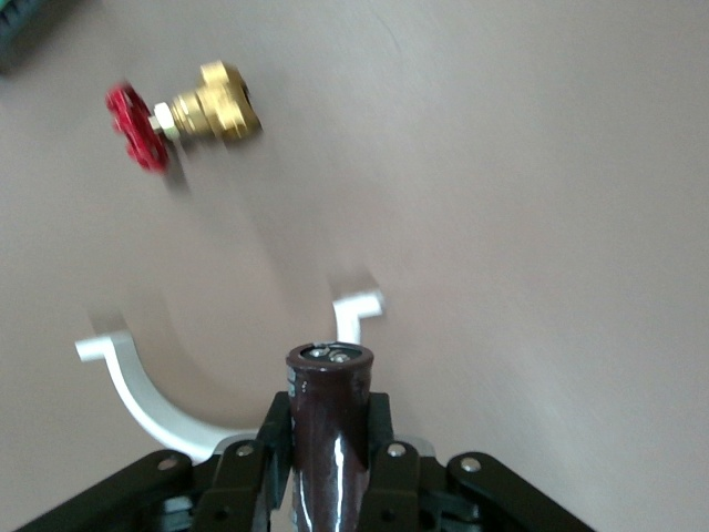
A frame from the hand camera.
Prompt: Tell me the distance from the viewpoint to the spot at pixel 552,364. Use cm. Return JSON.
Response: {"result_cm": 26.1}

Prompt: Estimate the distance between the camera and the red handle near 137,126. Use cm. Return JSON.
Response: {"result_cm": 23.6}

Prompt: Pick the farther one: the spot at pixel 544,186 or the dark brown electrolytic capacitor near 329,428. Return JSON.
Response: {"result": "spot at pixel 544,186"}

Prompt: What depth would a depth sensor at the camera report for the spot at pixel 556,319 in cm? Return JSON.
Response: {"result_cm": 25.8}

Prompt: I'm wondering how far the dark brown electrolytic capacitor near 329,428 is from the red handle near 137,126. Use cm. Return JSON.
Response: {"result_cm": 20.1}

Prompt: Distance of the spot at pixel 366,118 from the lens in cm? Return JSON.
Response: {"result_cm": 25.9}

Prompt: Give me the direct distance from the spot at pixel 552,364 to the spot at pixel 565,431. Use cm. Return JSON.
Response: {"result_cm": 4.4}

